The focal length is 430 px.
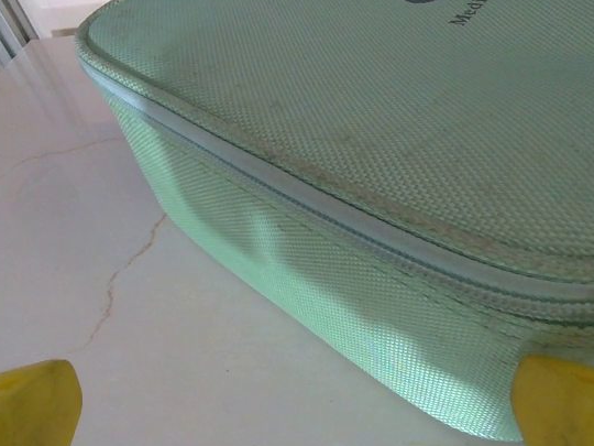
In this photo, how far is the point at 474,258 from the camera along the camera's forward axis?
0.282 ft

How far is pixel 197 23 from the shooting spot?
0.17 m

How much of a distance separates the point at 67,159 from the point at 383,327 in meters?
0.24

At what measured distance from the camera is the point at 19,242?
9.01 inches

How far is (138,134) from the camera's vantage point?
17.0cm

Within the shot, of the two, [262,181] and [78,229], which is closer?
[262,181]

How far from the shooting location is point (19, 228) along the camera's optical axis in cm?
23.6

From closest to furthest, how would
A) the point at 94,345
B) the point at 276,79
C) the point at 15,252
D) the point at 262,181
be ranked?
the point at 262,181 → the point at 276,79 → the point at 94,345 → the point at 15,252

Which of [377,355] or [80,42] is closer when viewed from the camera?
[377,355]

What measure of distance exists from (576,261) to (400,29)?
10.6 cm

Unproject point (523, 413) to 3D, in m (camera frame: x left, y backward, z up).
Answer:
(-0.047, -0.091, -0.040)

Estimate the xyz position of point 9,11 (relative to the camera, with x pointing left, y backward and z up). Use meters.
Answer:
(0.287, -0.419, 0.211)

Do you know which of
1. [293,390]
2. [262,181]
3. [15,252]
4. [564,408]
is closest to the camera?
[564,408]

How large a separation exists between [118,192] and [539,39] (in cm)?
21.5

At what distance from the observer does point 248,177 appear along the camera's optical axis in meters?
0.12

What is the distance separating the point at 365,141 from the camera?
0.11m

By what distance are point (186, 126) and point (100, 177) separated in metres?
0.15

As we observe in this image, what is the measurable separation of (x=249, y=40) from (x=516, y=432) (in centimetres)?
15.4

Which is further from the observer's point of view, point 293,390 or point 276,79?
point 293,390

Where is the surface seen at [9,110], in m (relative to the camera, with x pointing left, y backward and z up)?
(0.227, -0.332, 0.089)

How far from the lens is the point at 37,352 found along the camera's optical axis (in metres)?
0.18

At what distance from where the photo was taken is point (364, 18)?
0.533ft

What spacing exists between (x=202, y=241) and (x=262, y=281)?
0.04m
